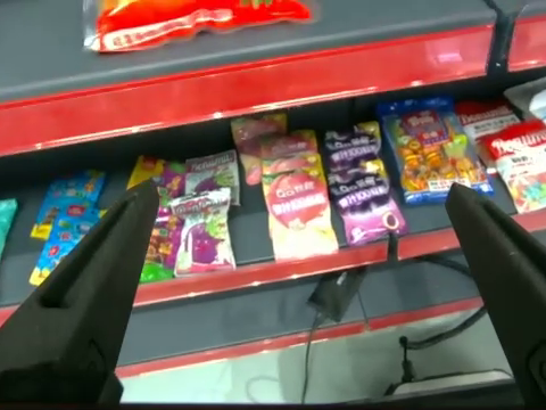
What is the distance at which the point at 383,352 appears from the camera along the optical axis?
0.993m

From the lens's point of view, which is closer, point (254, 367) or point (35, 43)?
point (35, 43)

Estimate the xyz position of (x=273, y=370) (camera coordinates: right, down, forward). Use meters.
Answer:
(0.001, 0.441, 0.983)

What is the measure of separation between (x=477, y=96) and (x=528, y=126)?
0.134 m

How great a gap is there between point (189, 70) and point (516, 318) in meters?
0.276

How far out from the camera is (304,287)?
39.03 inches

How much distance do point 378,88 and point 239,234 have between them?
1.351 feet

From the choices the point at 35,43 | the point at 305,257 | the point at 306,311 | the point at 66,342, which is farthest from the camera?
the point at 306,311

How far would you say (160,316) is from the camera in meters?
0.973

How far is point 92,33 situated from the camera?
0.309 m

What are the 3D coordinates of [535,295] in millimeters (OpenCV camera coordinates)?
(59, 20, 83)

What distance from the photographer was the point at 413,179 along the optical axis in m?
0.674

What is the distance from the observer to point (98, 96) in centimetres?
29.8

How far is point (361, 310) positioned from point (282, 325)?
0.213 m

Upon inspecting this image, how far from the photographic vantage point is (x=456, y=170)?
2.235 ft

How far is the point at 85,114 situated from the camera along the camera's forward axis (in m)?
0.305

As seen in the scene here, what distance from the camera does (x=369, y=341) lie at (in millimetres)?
1004

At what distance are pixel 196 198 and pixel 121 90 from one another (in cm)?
39.7

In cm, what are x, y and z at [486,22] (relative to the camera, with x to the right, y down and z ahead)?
(17.1, -14.7, 30.2)

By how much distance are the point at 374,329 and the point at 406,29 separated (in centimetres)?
85.8

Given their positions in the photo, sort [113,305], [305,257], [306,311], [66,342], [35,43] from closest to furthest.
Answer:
1. [66,342]
2. [113,305]
3. [35,43]
4. [305,257]
5. [306,311]

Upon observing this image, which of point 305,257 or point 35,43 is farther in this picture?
point 305,257

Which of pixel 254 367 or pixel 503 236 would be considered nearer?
pixel 503 236
